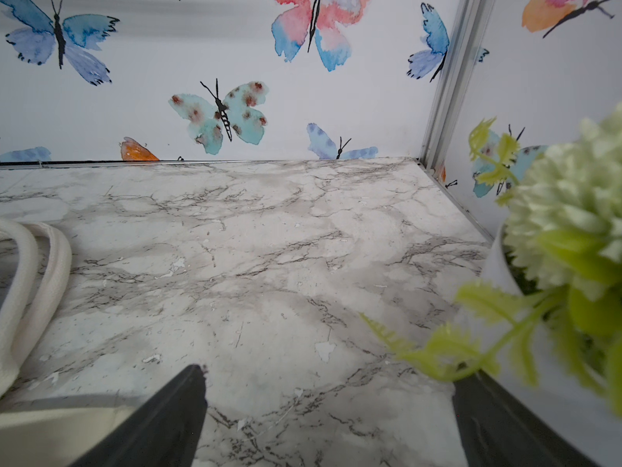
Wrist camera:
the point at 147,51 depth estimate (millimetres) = 369
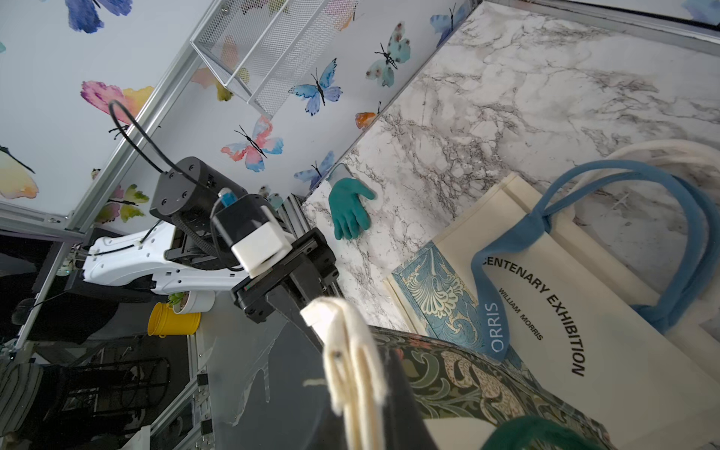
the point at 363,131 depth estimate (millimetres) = 778
